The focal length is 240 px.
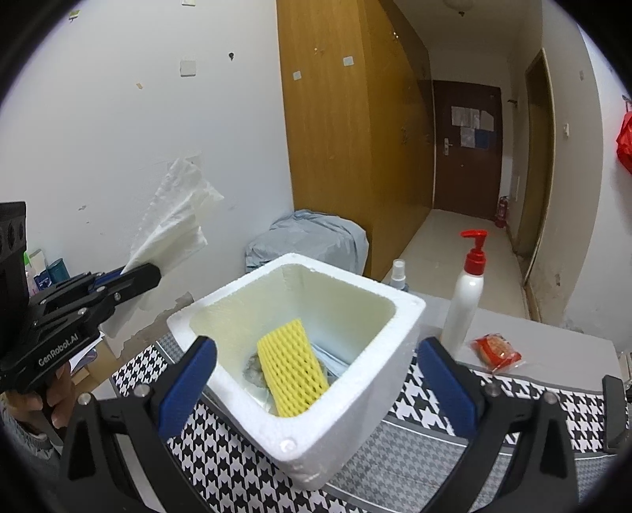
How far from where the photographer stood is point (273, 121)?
1.299 meters

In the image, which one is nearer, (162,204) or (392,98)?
(162,204)

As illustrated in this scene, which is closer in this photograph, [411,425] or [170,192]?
[170,192]

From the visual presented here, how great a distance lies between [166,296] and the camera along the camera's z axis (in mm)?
1026

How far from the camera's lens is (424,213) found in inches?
113.01

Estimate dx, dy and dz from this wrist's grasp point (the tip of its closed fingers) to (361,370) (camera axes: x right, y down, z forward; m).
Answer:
(0.028, 0.029, 0.015)

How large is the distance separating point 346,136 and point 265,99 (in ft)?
1.823

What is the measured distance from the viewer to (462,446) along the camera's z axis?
19.0 cm

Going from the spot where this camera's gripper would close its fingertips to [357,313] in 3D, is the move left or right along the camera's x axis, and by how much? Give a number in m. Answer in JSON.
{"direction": "right", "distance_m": 0.040}

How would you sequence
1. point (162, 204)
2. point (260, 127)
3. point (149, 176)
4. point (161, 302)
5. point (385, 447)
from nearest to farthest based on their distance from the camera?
1. point (162, 204)
2. point (385, 447)
3. point (149, 176)
4. point (161, 302)
5. point (260, 127)

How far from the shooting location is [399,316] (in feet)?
0.609

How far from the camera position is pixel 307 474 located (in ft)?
0.406

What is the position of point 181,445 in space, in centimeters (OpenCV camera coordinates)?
(-17.6, 23.0, 21.5)

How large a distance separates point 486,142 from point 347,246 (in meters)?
2.977

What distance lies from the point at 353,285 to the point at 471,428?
0.598 feet

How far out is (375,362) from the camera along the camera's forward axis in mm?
149

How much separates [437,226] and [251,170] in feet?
7.946

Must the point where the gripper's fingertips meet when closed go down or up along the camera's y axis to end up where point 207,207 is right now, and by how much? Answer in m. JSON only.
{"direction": "up", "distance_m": 0.083}

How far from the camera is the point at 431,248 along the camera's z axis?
224.5 centimetres

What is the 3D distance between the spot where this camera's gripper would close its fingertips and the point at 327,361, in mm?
190

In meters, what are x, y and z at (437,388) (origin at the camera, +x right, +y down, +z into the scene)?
(0.051, 0.051, 0.084)

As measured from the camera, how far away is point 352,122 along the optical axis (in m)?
1.153

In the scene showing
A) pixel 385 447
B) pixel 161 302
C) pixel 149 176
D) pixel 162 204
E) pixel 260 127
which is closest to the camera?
pixel 162 204

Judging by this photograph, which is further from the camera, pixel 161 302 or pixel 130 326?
pixel 161 302

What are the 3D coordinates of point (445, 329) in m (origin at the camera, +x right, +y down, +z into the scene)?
(0.175, 0.083, 0.290)

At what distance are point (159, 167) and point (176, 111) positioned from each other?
0.938 feet

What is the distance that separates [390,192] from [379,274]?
59.9cm
